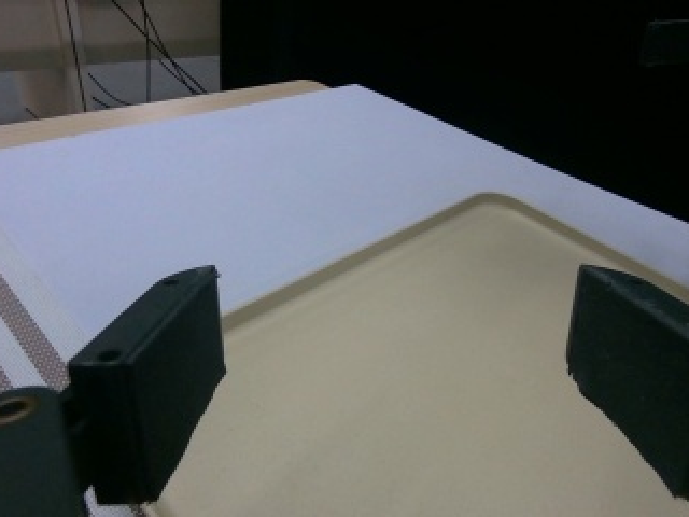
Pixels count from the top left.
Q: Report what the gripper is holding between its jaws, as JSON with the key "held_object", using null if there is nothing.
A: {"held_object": null}
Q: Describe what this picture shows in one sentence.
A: Two dark gripper jaws are spread apart over an empty beige tray on a white surface, with a dark area behind and some thin black wires at the upper left.
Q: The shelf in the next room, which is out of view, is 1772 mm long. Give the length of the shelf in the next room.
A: 1772 mm
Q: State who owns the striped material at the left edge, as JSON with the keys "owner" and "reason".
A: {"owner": null, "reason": "The photo can't show who owns it, so I can't tell."}
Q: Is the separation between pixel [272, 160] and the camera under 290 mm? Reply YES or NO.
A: NO
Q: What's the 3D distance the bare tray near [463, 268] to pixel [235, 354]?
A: 187 mm
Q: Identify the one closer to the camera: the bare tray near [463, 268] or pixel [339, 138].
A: The bare tray near [463, 268]
